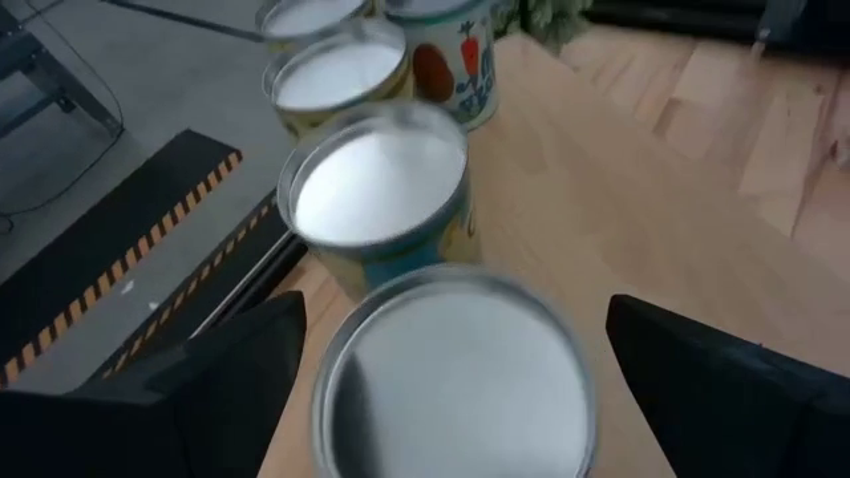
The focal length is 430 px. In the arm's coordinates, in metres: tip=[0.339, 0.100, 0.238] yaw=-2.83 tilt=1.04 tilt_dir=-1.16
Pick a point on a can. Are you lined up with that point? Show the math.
Can: pixel (453, 371)
Spot straight below the gripper: (468, 323)
Offset right in the picture ~ -0.004 m
Offset up in the picture ~ -0.013 m
Picture right, in the arm's axes = (cos(yaw), sin(yaw)) = (cos(-2.83), sin(-2.83)) = (-0.952, -0.307)
Picture up, in the arm's axes = (-sin(yaw), cos(yaw)) = (0.307, -0.952)
Move = offset right * picture right + offset up * picture up = -0.004 * (-0.952, -0.307) + (-0.013) * (0.307, -0.952) = (0.000, 0.014) m
Goal = tip + move = (0.339, 0.100) + (0.000, 0.014) = (0.339, 0.114) m
Length of the move = sqrt(0.000**2 + 0.014**2) = 0.014 m
Lined up (within 0.02 m)? 0.014 < 0.02, so yes
